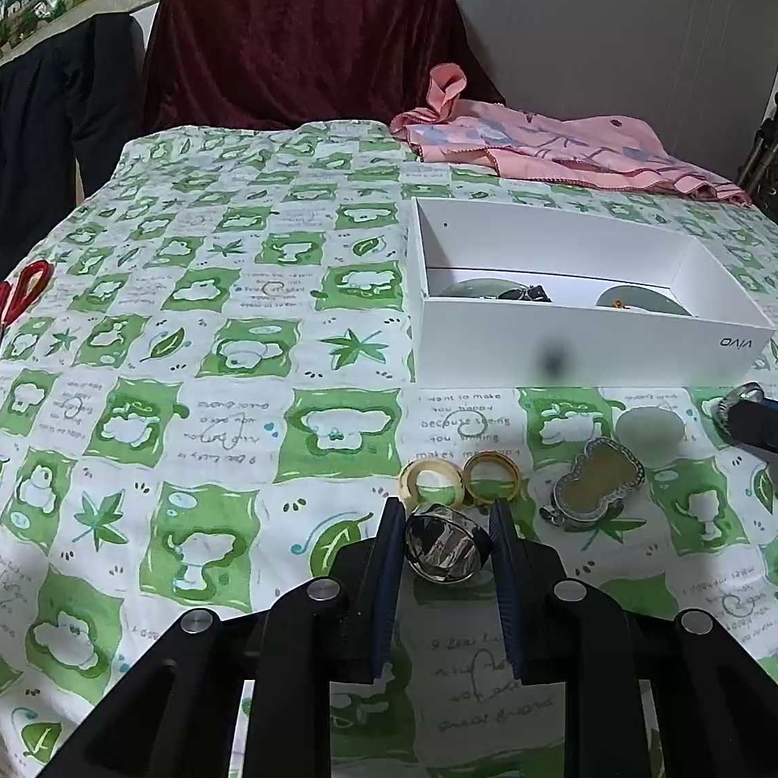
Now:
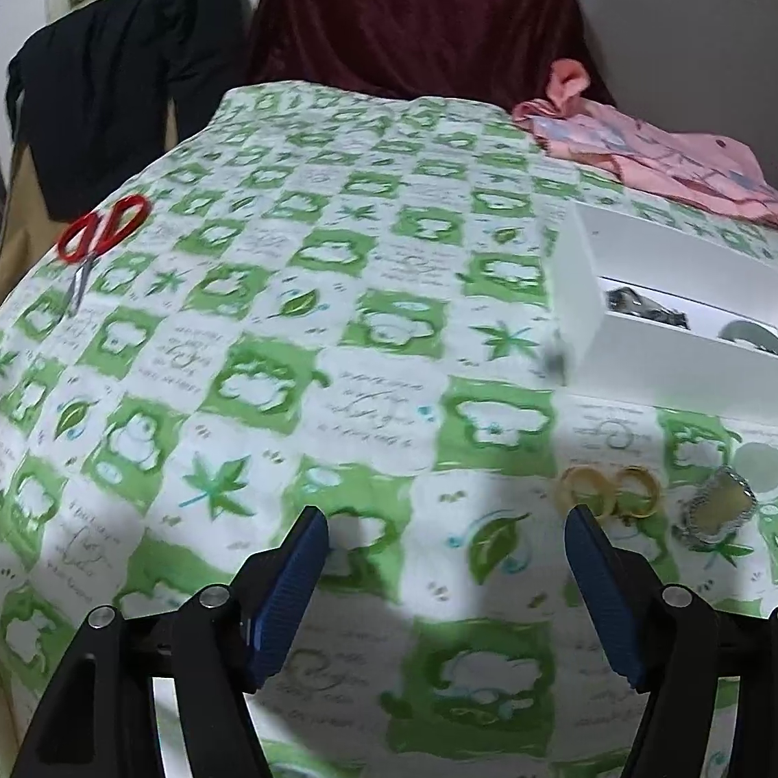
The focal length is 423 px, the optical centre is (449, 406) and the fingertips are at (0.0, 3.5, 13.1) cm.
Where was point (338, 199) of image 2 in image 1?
[210, 239]
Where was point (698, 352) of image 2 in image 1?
[557, 323]
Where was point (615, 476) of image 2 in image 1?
[466, 464]
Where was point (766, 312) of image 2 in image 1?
[654, 274]
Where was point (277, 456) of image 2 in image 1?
[144, 487]
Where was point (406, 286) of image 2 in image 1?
[262, 312]
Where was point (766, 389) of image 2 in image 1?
[652, 350]
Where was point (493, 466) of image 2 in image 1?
[333, 470]
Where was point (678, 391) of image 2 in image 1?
[545, 367]
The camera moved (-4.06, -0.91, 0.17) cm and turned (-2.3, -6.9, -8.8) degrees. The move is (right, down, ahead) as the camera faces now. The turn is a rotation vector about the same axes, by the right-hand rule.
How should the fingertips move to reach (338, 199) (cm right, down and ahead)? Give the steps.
Same point in image 1: (210, 239)
Lens distortion: too large to triangulate
Estimated depth ≈ 25.5 cm
Right of the camera ≈ -7.5 cm
Down from the camera ≈ -14.0 cm
Offset = (right, down, depth) - fingertips = (-7.5, -14.0, 25.5) - (0.0, 3.5, 13.1) = (-7.5, -17.5, 12.4) cm
Would the fingertips close on that exact spot? no
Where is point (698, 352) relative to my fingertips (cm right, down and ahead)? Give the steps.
Same point in image 1: (557, 323)
Lens distortion: too large to triangulate
Estimated depth ≈ 14.6 cm
Right of the camera ≈ 9.9 cm
Down from the camera ≈ -2.1 cm
Offset = (right, down, depth) - fingertips = (9.9, -2.1, 14.6) - (0.0, 3.5, 13.1) = (9.9, -5.6, 1.5) cm
Would the fingertips close on that exact spot? no
